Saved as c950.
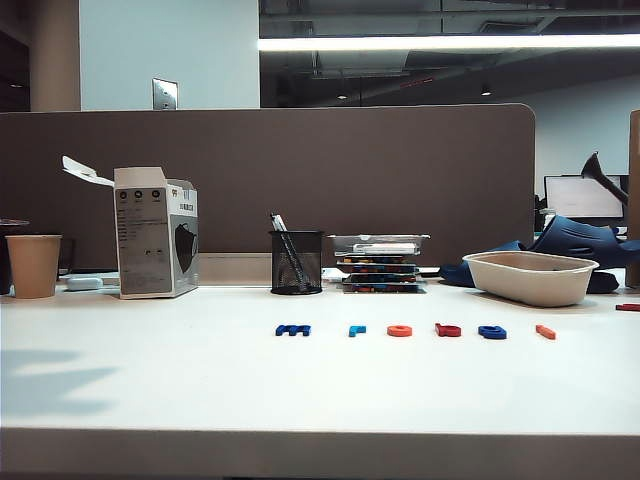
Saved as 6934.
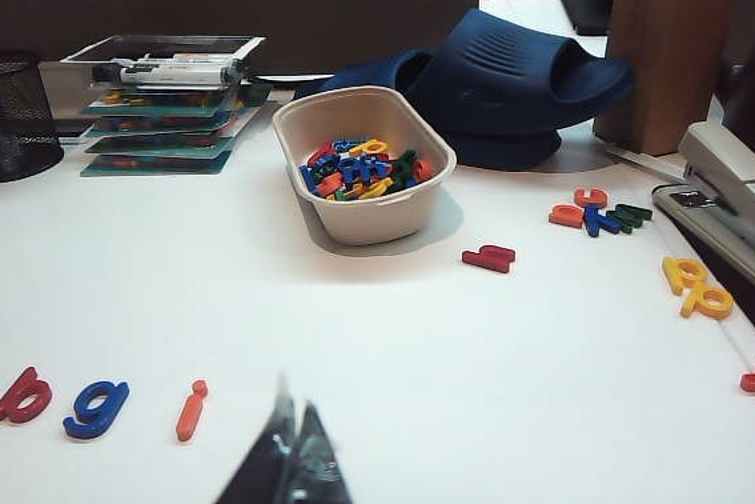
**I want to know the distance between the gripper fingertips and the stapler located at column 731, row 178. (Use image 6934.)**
approx 0.380 m

